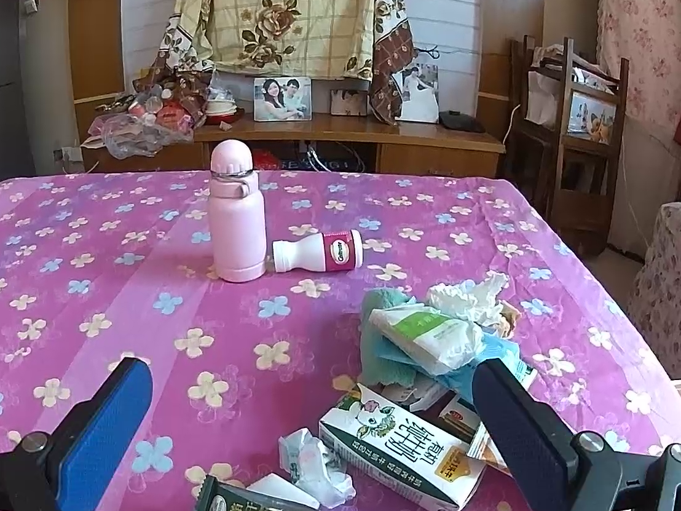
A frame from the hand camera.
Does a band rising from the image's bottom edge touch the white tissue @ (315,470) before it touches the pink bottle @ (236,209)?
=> Yes.
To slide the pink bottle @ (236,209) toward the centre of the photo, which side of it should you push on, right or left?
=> Left.
